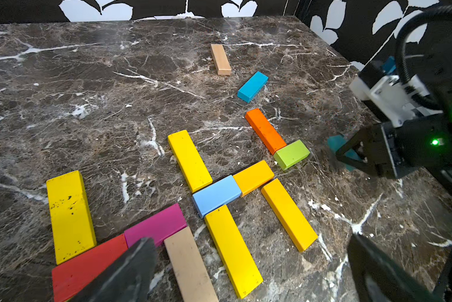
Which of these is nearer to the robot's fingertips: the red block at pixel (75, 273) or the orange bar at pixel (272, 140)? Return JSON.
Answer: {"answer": "red block"}
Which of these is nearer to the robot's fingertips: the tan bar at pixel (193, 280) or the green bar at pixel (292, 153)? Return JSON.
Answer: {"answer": "tan bar"}
